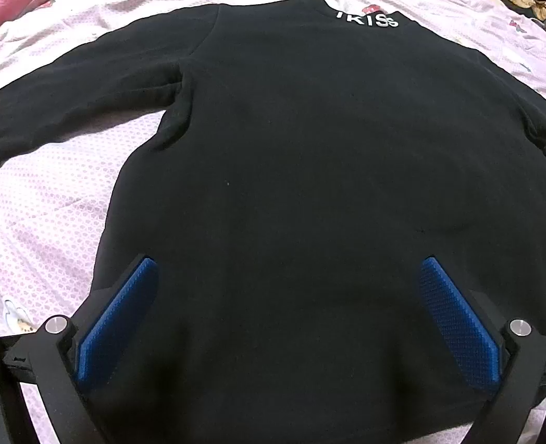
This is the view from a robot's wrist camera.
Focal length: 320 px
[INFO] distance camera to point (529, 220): 20.3 cm.
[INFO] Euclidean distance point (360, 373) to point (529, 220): 18.9 cm.
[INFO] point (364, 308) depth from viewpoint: 16.3 cm.
